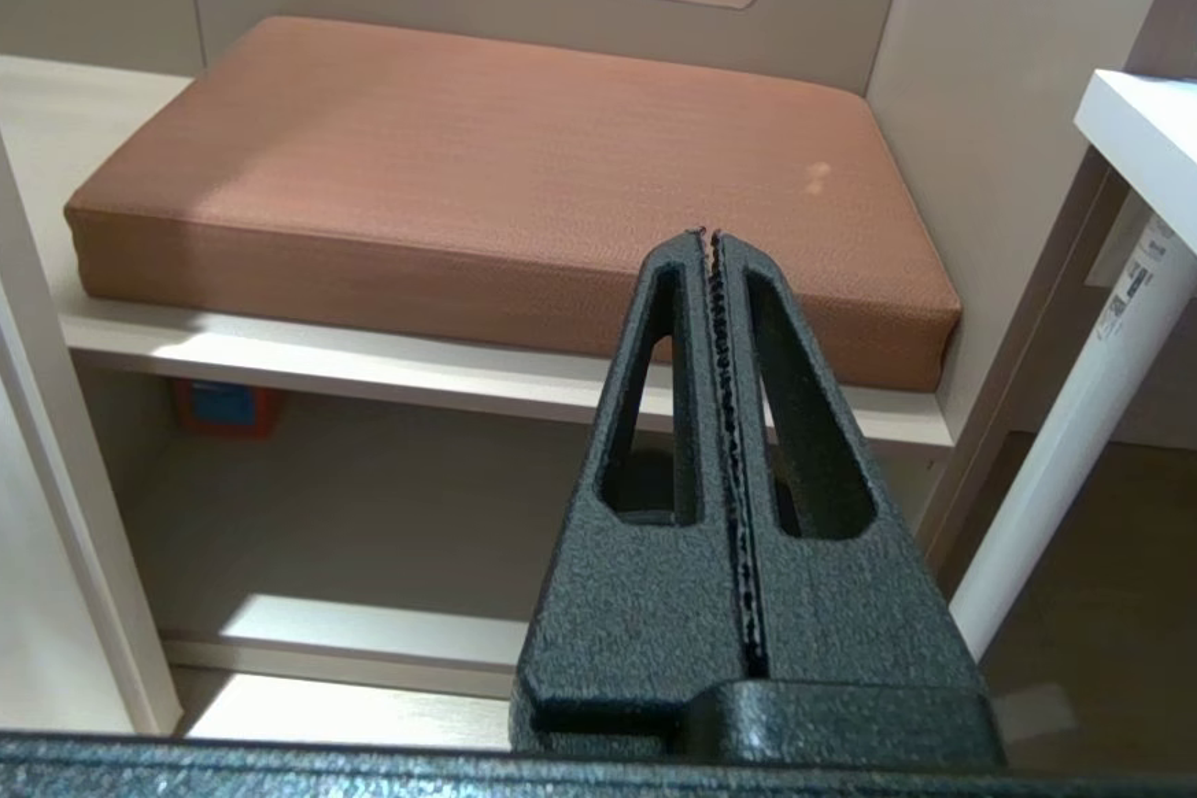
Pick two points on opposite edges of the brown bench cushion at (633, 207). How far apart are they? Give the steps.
Actual size: about 64.5 cm
Edge pixels: (118, 148), (931, 242)
Apparent size = sqrt((931 - 118)^2 + (242 - 148)^2) = 818 px
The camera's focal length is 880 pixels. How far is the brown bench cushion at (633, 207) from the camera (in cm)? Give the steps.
Depth = focal length * actual size / apparent size = 880 * 64.5 / 818 = 69.4 cm
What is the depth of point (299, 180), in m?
0.67
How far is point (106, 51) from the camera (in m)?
0.99
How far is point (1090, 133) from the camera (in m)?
0.48
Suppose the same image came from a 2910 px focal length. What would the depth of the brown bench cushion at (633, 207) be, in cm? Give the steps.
Depth = focal length * actual size / apparent size = 2910 * 64.5 / 818 = 229.5 cm
